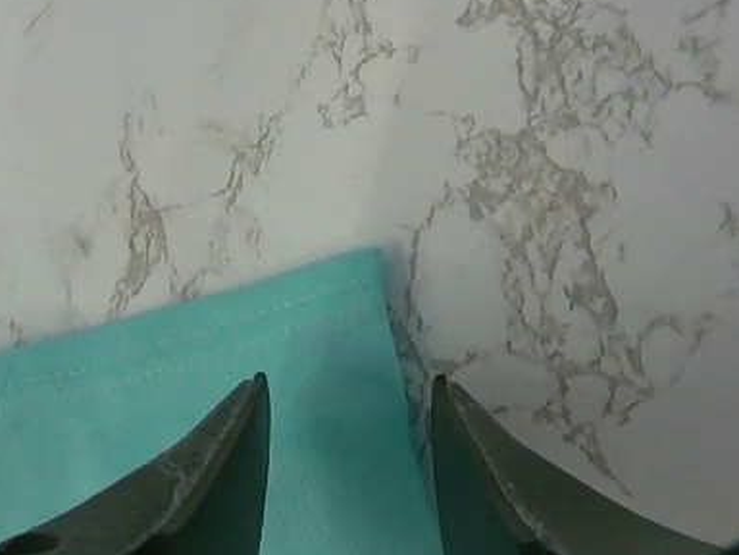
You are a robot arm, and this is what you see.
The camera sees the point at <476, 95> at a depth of 16 cm.
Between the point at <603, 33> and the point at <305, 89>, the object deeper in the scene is the point at <305, 89>.
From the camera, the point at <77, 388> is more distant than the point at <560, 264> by 4 cm.
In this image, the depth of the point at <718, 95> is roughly 14 cm.
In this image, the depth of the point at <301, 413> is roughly 17 cm.
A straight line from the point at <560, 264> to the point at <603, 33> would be 5 cm long.
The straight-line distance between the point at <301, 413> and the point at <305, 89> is 8 cm.
